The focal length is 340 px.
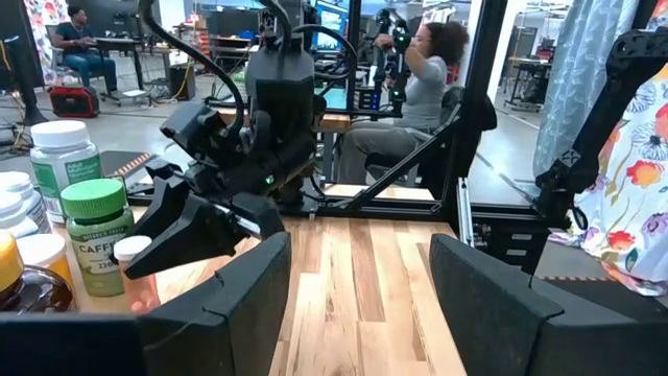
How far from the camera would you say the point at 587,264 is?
6.897 ft

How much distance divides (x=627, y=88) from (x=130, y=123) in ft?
16.163

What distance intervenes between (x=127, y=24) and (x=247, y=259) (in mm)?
6416

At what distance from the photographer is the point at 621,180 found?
6.932 ft

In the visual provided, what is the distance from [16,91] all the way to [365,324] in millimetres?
4685

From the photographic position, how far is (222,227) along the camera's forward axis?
10.81 inches

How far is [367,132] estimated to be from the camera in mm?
1761

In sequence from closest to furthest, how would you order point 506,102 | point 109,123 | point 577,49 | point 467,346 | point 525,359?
1. point 525,359
2. point 467,346
3. point 577,49
4. point 109,123
5. point 506,102

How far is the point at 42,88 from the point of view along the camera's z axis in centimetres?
455.7

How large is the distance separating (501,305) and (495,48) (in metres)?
0.667

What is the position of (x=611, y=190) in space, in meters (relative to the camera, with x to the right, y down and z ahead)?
(1.788, -0.001, 2.173)

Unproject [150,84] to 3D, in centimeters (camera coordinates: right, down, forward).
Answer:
(-300.3, -172.7, 543.3)

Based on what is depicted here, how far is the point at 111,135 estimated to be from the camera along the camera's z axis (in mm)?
3862

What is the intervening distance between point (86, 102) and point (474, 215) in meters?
5.253

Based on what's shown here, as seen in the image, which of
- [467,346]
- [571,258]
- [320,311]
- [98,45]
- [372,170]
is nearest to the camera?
[467,346]

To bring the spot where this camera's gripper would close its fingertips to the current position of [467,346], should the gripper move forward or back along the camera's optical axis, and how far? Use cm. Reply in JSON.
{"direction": "back", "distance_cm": 2.6}

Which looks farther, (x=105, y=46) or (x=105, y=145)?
(x=105, y=46)

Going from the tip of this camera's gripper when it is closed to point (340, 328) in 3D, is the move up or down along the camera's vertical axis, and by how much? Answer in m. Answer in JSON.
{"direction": "down", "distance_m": 0.173}

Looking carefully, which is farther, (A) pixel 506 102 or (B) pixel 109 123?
(A) pixel 506 102

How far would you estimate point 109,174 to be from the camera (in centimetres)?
287.5

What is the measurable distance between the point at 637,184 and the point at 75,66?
6.361 meters

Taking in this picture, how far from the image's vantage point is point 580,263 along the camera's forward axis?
6.919ft

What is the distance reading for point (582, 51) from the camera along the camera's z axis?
8.106 ft

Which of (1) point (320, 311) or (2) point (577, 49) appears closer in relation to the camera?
(1) point (320, 311)

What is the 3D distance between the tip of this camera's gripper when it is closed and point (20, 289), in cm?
16.6

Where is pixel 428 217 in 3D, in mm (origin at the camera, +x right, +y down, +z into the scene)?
(209, 61, 767)

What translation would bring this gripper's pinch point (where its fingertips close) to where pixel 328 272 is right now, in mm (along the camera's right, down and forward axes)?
(-24, 122, 476)
